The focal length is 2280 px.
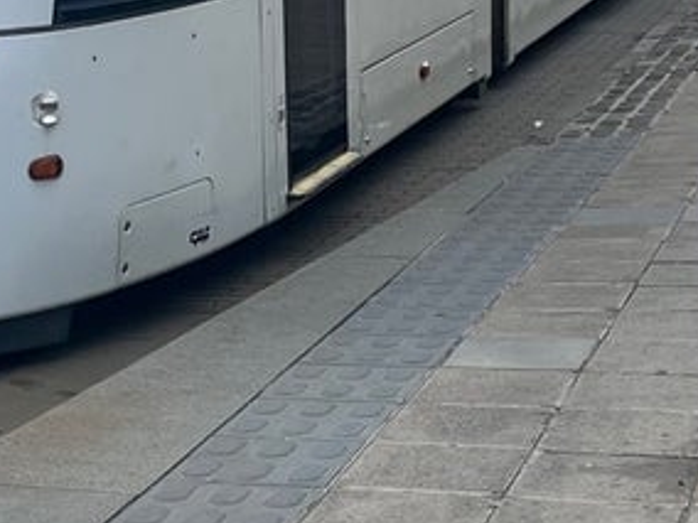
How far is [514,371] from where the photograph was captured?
7445 mm

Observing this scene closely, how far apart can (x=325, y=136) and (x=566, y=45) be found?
7793 mm

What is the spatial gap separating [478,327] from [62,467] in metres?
2.02

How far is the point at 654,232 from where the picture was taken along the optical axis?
387 inches

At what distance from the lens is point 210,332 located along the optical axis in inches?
328

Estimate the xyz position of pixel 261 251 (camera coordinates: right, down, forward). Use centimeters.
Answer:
(-40, -4, 1039)

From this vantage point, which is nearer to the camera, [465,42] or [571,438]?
[571,438]

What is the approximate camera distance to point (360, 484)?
6.26 m

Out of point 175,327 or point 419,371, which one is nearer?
point 419,371

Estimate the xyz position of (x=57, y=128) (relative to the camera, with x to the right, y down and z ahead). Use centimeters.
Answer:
(-102, -46, 793)

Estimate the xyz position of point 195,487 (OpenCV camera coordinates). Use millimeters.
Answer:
(-431, 635, 6375)

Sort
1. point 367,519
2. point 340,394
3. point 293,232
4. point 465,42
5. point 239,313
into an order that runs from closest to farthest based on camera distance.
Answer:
point 367,519, point 340,394, point 239,313, point 293,232, point 465,42

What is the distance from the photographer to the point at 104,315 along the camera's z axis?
923cm

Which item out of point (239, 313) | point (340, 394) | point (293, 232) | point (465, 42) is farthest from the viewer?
point (465, 42)

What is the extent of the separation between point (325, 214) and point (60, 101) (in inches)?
136

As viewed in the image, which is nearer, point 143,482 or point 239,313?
point 143,482

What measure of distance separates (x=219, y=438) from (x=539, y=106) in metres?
8.06

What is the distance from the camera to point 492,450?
6.51 metres

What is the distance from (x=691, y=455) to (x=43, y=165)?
8.81ft

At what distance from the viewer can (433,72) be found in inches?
504

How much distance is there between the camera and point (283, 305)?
28.9 ft

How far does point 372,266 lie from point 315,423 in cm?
259

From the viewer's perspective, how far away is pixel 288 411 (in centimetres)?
715
